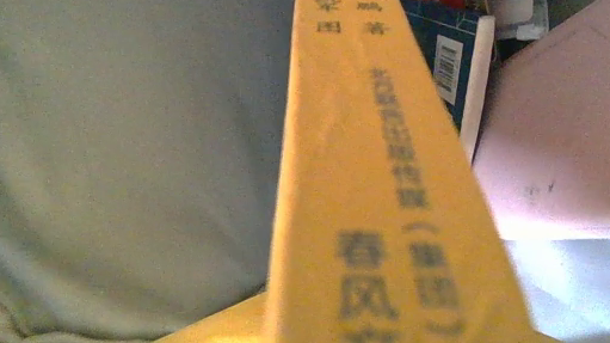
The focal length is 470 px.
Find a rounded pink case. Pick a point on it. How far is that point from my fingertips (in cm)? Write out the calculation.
Where the fingertips would meet: at (346, 303), depth ≈ 9.3 cm
Rounded pink case: at (599, 127), depth ≈ 17.2 cm
Forward = object depth − fingertip depth = 17.2 − 9.3 = 7.9 cm
Right of the fingertips ≈ 9.5 cm
Down from the fingertips ≈ -3.5 cm
Distance = √(forward² + right² + down²) = √(7.9² + 9.5² + (-3.5)²) = 12.8 cm
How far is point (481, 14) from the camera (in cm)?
24.9
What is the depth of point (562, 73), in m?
0.195
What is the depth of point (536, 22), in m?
0.222
